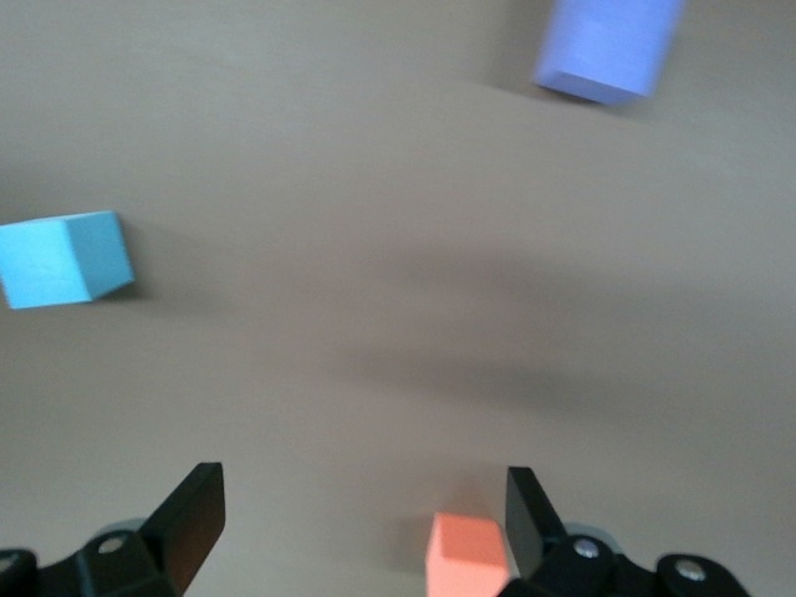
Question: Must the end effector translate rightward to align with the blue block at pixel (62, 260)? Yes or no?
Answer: no

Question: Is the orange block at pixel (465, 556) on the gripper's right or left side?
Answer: right

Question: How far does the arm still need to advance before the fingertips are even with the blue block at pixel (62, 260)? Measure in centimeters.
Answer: 18.7 centimeters

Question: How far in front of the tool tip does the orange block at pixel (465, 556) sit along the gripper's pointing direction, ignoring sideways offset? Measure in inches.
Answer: 9.5 inches

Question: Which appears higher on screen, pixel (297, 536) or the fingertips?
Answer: the fingertips

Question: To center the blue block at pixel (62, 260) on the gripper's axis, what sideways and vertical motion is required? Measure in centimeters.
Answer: left by 22.9 centimeters, then up by 6.7 centimeters

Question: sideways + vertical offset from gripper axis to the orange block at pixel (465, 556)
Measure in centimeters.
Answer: right by 7.1 centimeters, then down by 19.8 centimeters

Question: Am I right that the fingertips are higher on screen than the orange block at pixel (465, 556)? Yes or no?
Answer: yes

